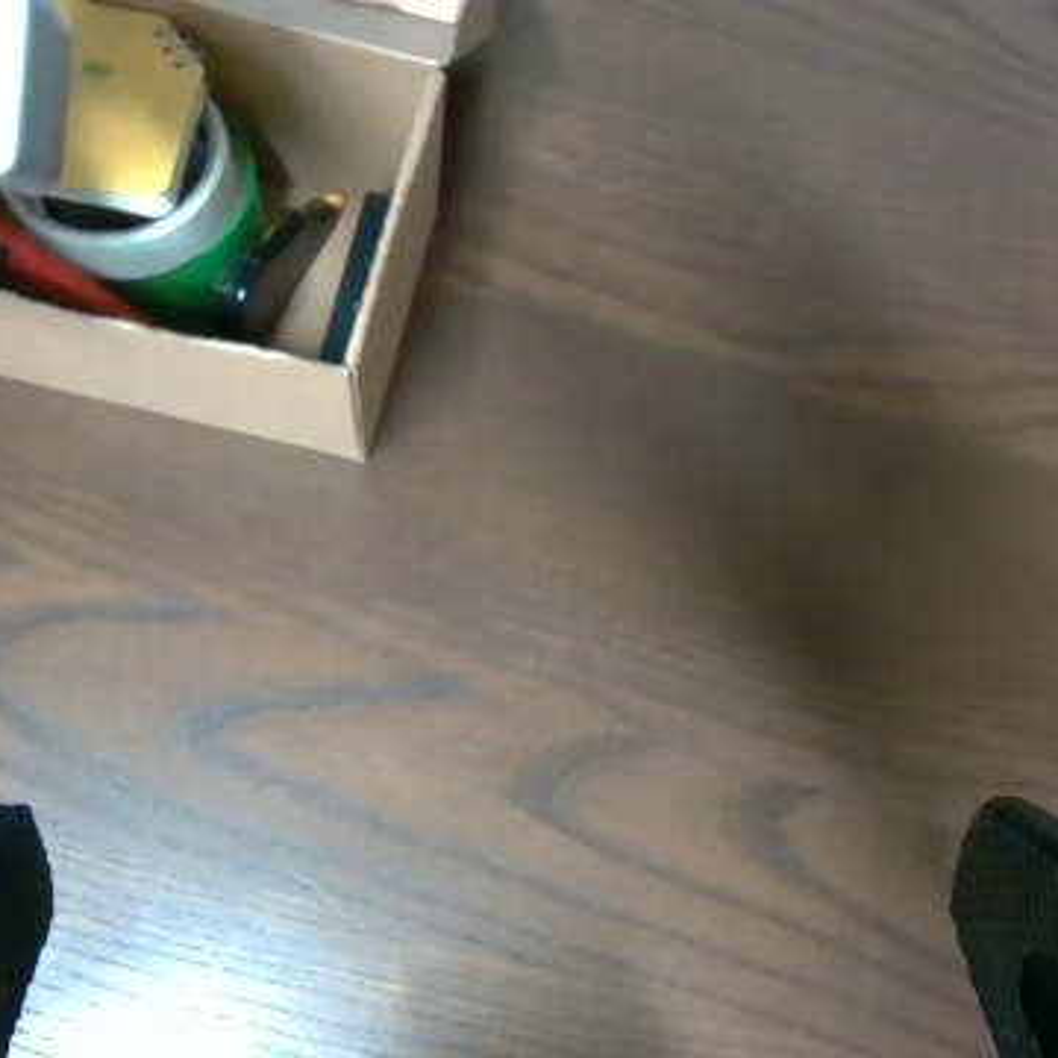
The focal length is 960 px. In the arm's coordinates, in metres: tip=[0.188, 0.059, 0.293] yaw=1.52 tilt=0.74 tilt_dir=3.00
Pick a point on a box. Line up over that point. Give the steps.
Box: pixel (324, 63)
Spot straight below the gripper: (434, 839)
Error right in the picture ≈ -0.055 m
Error up in the picture ≈ 0.294 m
Picture right, in the arm's axes = (cos(yaw), sin(yaw)) = (cos(1.52), sin(1.52)) = (0.051, 0.999)
Picture up, in the arm's axes = (-sin(yaw), cos(yaw)) = (-0.999, 0.051)
Move = error right * picture right + error up * picture up = -0.055 * (0.051, 0.999) + 0.294 * (-0.999, 0.051) = (-0.297, -0.040) m
Goal = tip + move = (0.188, 0.059) + (-0.297, -0.040) = (-0.109, 0.019) m
Length of the move = sqrt((-0.297)^2 + (-0.040)^2) = 0.300 m
Lined up before the move (within 0.02 m)? 0.300 >= 0.02, so no
